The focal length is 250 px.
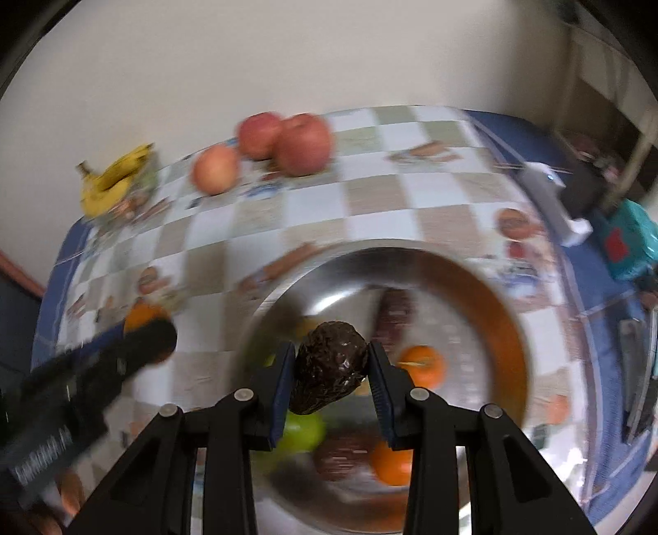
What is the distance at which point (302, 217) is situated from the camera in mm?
264

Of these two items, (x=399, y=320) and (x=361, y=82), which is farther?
(x=361, y=82)

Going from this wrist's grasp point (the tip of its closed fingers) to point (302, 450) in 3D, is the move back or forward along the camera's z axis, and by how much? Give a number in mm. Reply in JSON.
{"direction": "forward", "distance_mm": 21}

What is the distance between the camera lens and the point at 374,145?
0.315 metres

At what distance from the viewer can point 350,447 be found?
15.0cm

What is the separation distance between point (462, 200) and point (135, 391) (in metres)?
0.435

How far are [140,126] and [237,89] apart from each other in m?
0.217

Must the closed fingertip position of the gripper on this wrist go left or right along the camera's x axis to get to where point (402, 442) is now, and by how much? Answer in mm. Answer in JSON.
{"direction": "right", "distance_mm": 22}

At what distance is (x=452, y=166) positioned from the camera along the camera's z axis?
0.274m

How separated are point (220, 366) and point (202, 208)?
0.221 m

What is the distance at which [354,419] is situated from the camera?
7.05 inches

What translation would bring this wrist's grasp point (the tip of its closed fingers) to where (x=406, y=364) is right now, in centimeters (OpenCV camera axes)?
(5.3, 1.9, 3.2)

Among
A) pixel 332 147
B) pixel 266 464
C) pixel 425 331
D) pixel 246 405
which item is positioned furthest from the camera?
pixel 332 147

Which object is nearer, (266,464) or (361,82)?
(266,464)

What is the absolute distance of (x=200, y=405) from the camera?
20.1 centimetres

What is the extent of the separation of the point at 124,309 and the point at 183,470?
331 mm

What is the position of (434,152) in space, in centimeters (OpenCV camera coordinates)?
(14.8, -18.1, 29.2)

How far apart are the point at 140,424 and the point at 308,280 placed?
26.0 cm

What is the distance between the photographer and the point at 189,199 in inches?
13.19

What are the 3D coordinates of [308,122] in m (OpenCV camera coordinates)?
(-0.023, -0.190, 0.256)

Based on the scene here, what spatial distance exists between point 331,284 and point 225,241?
14.1cm

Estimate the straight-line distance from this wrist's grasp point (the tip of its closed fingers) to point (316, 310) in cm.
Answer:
9.2

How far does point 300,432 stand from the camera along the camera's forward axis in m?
0.147

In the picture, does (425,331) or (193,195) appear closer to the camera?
(425,331)

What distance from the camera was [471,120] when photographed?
30.6cm

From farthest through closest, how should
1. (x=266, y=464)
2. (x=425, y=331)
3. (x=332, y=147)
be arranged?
1. (x=332, y=147)
2. (x=425, y=331)
3. (x=266, y=464)

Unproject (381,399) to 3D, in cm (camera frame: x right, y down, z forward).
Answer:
(2.0, 4.3, 8.5)
